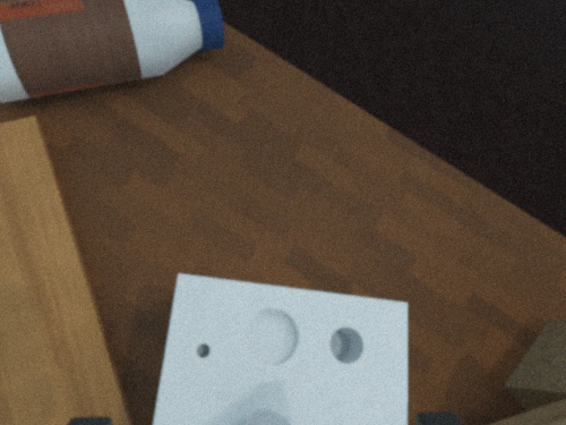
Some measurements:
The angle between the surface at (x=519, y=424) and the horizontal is 90°.
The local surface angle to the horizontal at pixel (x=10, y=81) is 71°.
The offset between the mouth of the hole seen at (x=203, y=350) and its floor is 0.9 cm.
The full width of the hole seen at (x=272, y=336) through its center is 2.2 cm.
